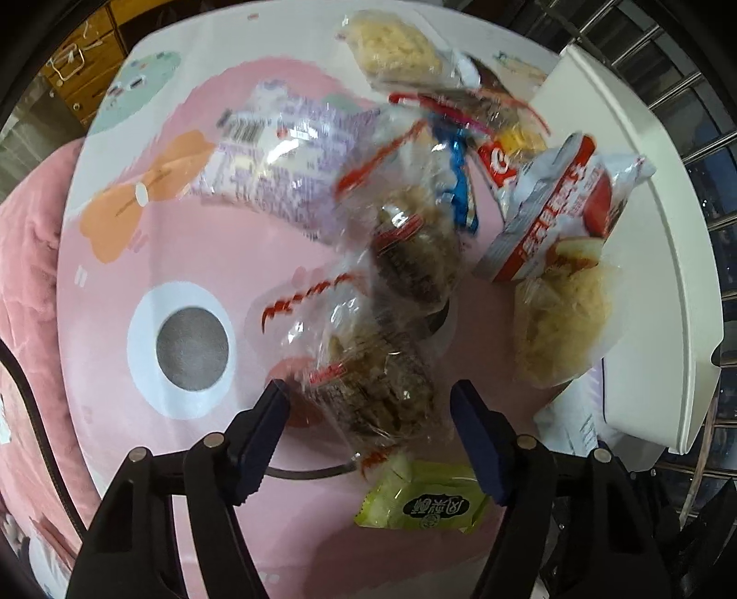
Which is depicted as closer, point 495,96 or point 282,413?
point 282,413

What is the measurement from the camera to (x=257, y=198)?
10.7cm

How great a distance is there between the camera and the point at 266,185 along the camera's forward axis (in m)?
0.10

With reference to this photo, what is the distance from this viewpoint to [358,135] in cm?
9.9

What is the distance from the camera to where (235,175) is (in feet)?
0.33

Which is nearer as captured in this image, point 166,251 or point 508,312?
point 166,251

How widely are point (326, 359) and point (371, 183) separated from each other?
71 mm

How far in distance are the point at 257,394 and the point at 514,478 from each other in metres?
0.11

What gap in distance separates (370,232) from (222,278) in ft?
0.25

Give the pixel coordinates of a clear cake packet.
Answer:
(369, 387)

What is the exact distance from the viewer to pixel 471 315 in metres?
0.15

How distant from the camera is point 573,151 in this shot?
70 millimetres

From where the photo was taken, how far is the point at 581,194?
8.3 cm

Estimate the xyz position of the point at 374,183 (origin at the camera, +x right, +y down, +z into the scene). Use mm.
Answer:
(3, -48, 97)

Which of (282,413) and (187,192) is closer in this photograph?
(282,413)

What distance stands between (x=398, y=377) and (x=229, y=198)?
0.11 metres

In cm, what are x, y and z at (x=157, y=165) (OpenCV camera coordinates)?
(-13.1, -9.2, 12.4)

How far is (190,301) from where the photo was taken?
122mm
